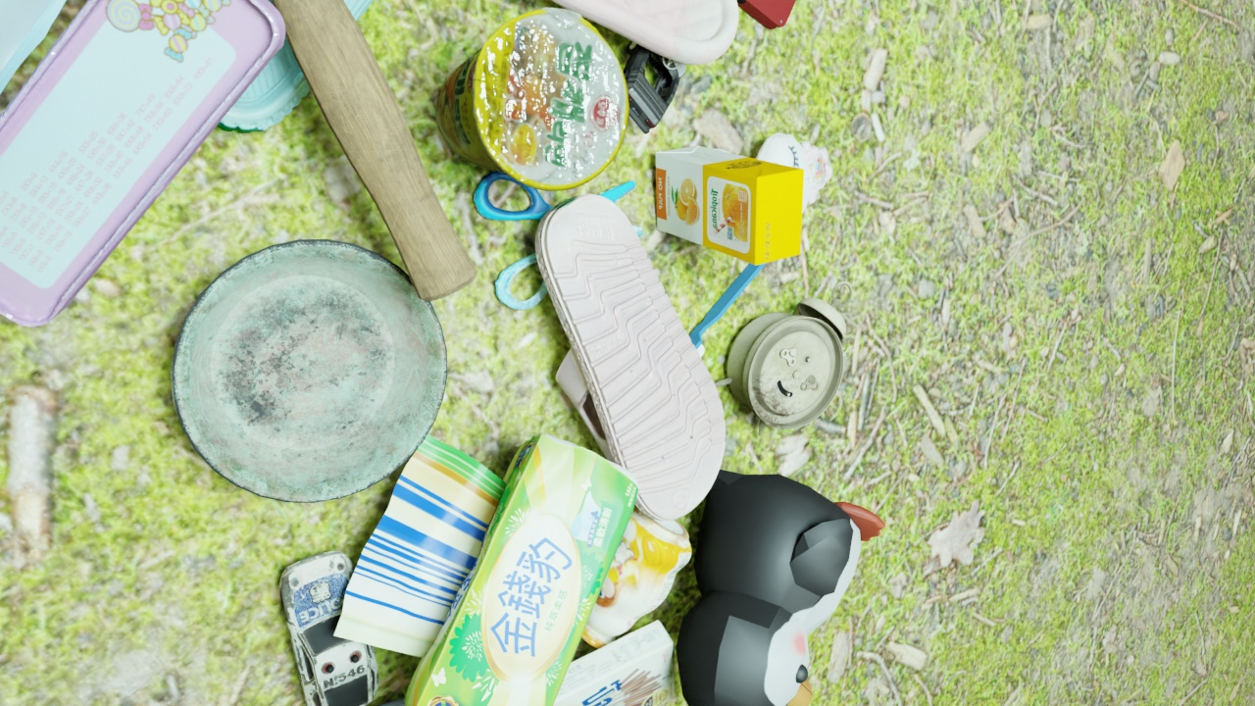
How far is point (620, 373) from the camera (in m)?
0.62
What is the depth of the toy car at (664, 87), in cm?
62.3
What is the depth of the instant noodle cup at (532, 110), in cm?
55.1
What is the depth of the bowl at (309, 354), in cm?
54.6
